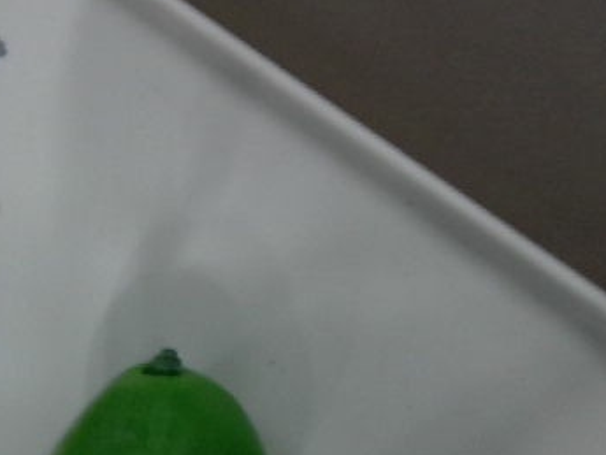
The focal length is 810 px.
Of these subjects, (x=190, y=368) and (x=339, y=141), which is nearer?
(x=339, y=141)

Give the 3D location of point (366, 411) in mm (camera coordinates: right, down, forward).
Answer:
(15, 44, 201)

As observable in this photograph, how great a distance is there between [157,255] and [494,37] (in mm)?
97

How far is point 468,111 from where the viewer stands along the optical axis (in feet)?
0.61

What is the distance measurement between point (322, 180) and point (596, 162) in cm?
6.0

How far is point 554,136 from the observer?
0.597ft

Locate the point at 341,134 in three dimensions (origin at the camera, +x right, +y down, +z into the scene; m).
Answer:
(0.009, -0.021, 0.185)

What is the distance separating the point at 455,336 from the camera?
0.19 meters

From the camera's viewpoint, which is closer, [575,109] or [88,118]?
[575,109]

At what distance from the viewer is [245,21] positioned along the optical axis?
0.19m

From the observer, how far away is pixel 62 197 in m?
0.21

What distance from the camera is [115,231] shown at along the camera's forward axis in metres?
0.21

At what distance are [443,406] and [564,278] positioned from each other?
4.3 cm

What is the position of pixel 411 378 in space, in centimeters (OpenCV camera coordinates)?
(2.5, 3.5, 19.7)

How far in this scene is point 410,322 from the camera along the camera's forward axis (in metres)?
0.19

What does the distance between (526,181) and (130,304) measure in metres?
0.10

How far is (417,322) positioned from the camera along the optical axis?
0.637ft

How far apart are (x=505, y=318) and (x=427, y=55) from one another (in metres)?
0.06

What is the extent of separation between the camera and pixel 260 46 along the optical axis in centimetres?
19.2

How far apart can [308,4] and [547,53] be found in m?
0.05
